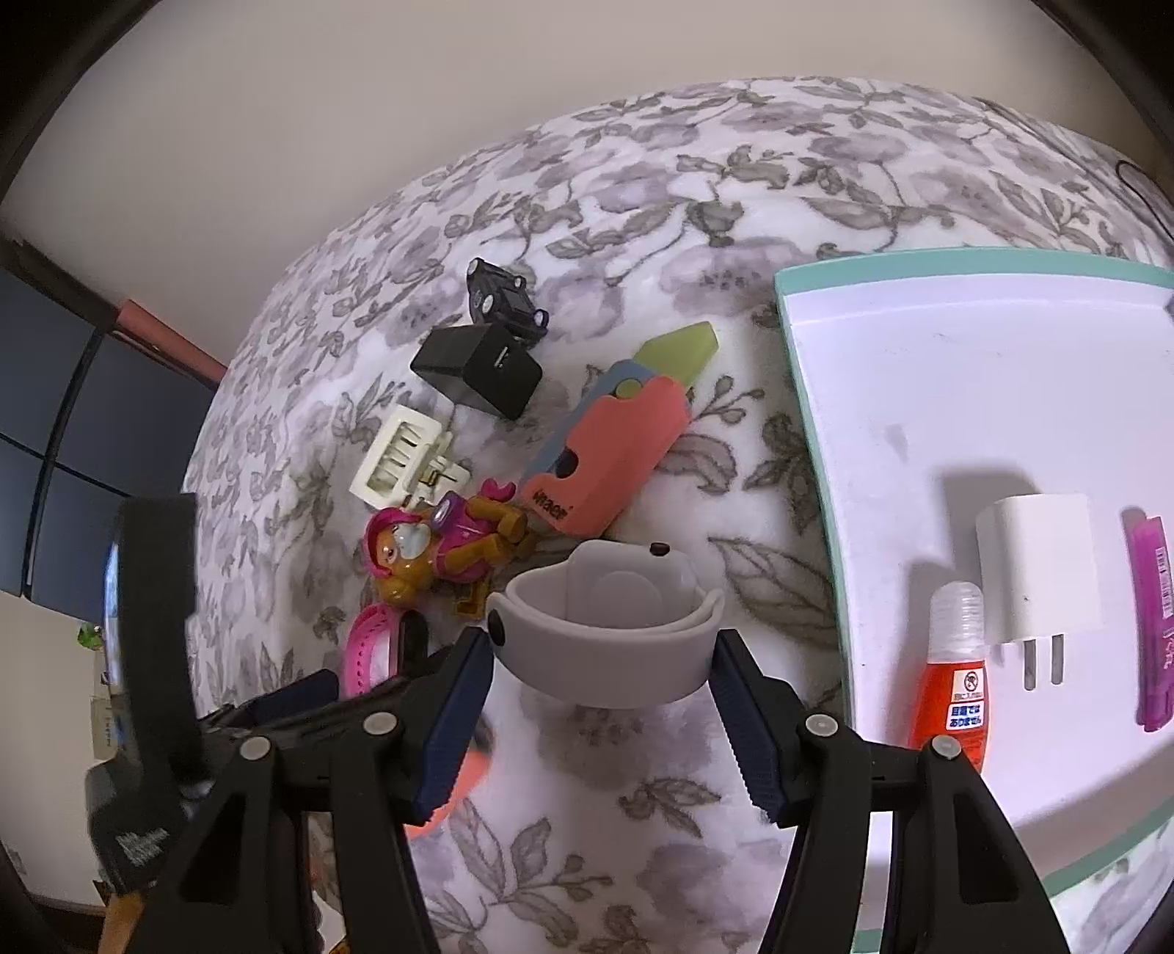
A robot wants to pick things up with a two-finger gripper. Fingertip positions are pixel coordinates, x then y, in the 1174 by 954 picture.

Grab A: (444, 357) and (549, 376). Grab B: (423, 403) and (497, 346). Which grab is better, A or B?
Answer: A

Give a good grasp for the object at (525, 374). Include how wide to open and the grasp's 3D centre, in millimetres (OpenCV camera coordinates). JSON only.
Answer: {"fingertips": [[428, 391], [524, 409]], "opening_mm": 72, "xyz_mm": [-61, -58, 208]}

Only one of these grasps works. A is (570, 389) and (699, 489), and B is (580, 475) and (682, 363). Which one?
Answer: A

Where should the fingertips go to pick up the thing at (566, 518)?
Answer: [[550, 407], [715, 470]]

